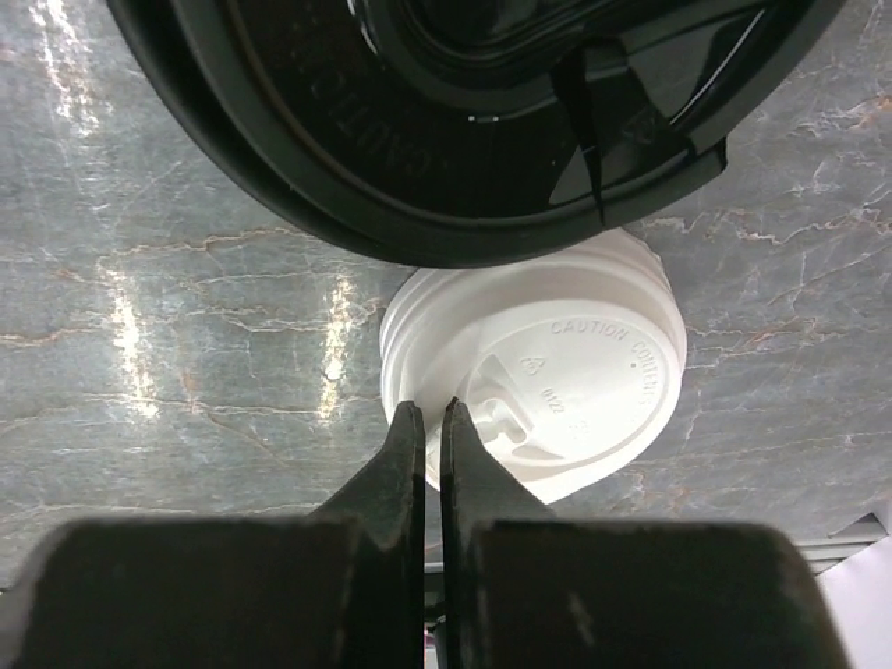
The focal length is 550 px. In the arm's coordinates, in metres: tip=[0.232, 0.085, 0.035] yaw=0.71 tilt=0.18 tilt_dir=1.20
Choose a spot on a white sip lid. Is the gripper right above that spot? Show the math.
White sip lid: pixel (562, 347)
Spot straight below the gripper: (422, 339)
Offset right in the image: about 0.032 m
Offset up in the image: about 0.022 m
Image right, in the arm's axes = (cos(yaw), sin(yaw)) = (cos(0.71), sin(0.71)) = (0.758, 0.652)
Image up, in the arm's axes = (-sin(yaw), cos(yaw)) = (-0.652, 0.758)
Move = offset right * image right + offset up * image up = 0.032 * (0.758, 0.652) + 0.022 * (-0.652, 0.758) = (0.010, 0.038) m
New position = tip + move = (0.232, 0.085) + (0.010, 0.038) = (0.242, 0.123) m
Length of the move = sqrt(0.010^2 + 0.038^2) = 0.039 m
Lined up (within 0.02 m)? 0.039 >= 0.02, so no
